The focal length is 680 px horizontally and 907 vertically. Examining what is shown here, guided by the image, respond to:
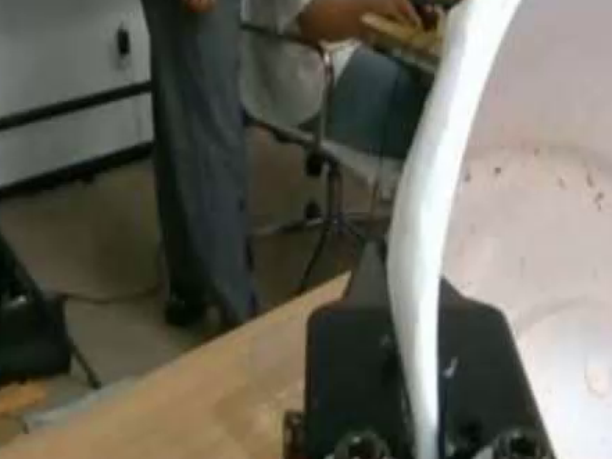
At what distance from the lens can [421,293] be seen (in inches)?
4.50

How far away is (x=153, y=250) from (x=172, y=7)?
0.994 metres

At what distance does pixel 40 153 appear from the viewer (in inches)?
109.47

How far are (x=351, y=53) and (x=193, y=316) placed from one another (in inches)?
31.28

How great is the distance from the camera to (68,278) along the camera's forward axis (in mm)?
2403

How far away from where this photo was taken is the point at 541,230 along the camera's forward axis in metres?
0.208

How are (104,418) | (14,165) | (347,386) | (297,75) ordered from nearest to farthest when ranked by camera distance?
(347,386) < (104,418) < (297,75) < (14,165)

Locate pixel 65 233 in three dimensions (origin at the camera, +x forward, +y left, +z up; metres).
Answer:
(2.634, 0.921, -0.016)

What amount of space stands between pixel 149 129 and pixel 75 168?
349 millimetres

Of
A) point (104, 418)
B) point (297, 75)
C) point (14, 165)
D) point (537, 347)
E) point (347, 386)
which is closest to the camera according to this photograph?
point (347, 386)

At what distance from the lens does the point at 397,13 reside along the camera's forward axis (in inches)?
62.36

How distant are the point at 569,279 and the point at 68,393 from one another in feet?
6.187

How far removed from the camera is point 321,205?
8.543 feet

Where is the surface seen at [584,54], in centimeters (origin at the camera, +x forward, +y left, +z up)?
(19.2, -7.9, 3.7)

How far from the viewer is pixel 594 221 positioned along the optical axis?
213 mm

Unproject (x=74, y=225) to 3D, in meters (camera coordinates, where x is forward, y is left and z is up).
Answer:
(2.673, 0.902, 0.008)

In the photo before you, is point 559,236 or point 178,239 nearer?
point 559,236

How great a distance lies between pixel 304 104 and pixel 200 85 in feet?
1.237

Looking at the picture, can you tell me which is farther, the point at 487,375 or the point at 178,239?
the point at 178,239

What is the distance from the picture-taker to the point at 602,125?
0.208 metres

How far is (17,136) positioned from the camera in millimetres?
2705

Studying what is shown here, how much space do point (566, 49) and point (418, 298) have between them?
0.104 meters
